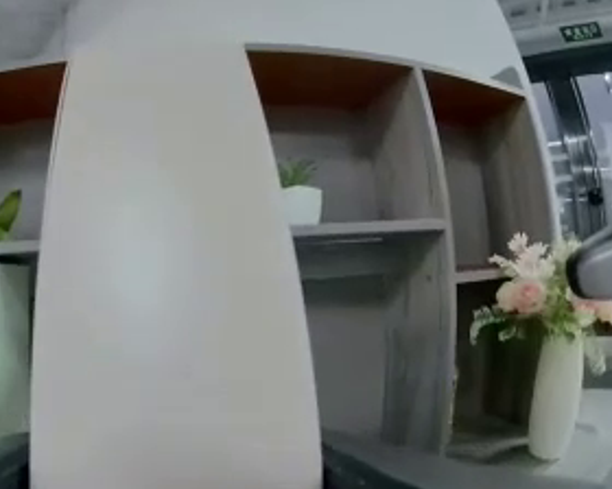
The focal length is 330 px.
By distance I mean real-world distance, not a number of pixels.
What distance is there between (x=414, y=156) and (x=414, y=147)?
11mm

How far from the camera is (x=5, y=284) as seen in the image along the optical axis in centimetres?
24.6

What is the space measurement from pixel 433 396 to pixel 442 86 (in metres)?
0.429

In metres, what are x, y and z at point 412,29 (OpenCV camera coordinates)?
(0.274, -0.483, 0.742)

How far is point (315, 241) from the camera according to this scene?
426mm

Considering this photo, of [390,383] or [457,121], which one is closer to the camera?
[390,383]

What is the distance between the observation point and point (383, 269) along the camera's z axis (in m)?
0.528

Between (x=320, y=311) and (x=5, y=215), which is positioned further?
(x=320, y=311)

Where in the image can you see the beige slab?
(169, 370)

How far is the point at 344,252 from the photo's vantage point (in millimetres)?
500

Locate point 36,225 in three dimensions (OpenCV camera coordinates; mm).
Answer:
(-354, -33, 342)

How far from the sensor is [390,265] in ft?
1.733

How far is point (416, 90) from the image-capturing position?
0.444 metres

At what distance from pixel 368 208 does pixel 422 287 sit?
0.486ft

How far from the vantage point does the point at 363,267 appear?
1.687 feet

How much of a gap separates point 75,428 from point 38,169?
462mm

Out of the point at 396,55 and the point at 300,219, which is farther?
the point at 396,55

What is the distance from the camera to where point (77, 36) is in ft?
4.768
